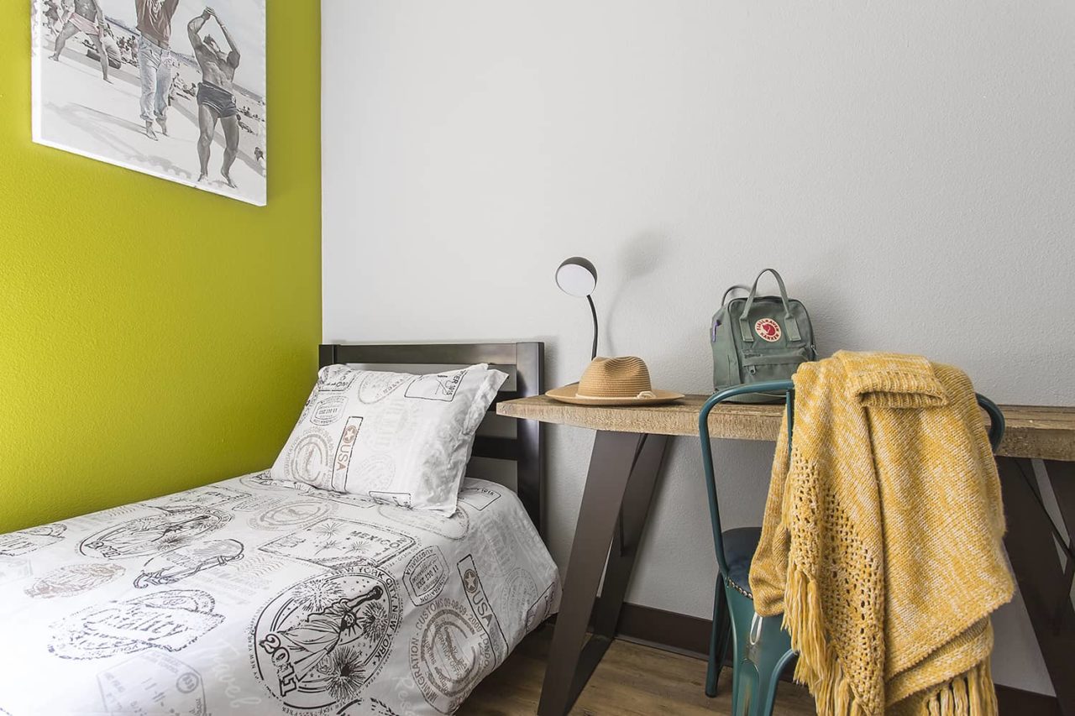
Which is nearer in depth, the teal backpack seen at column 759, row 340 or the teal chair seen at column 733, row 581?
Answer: teal chair
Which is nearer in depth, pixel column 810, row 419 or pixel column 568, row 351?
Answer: pixel column 810, row 419
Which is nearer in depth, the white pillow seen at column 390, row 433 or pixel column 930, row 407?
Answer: pixel column 930, row 407
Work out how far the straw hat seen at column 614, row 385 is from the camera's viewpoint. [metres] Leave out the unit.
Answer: 1.44
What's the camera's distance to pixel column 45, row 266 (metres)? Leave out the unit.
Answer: 1.53
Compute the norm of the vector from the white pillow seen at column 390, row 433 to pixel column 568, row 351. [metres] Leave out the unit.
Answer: 0.54
